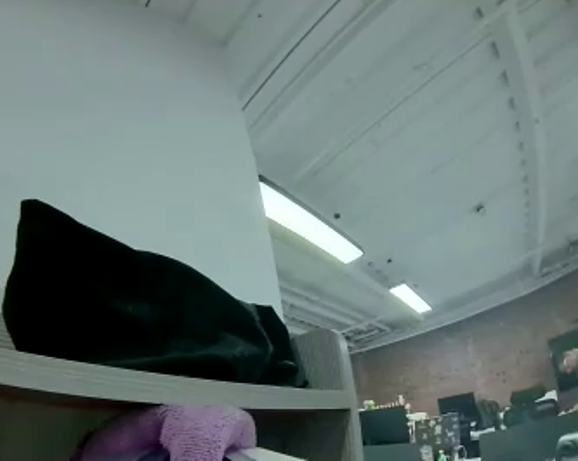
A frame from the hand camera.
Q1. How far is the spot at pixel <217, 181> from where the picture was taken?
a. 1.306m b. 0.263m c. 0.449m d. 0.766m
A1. c.

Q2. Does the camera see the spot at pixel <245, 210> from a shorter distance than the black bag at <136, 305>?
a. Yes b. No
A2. b.

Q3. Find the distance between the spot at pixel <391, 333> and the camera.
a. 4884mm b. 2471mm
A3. a.

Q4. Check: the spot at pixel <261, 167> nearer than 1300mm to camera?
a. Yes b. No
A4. b.

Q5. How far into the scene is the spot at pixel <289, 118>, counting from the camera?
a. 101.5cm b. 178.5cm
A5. b.

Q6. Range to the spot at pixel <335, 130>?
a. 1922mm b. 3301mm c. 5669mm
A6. a.

